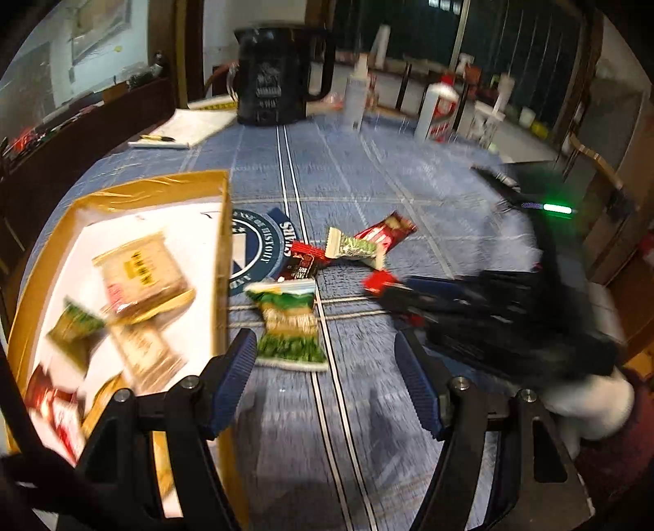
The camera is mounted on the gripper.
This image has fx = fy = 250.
1. Point (243,453) vs point (258,404): is the first one nearer the camera?
yep
2. What's the 3D distance point (351,427) to point (258,404) in cm?
approximately 6.3 centimetres
3. Between point (531,175) and point (364,127), what's the distance in cm?
approximately 50.8 centimetres
4. Please tell me whether point (531,175) or point (273,431) is farther from the camera.
point (273,431)
5. Say the depth of point (290,477). Use cm.
approximately 11.6 centimetres
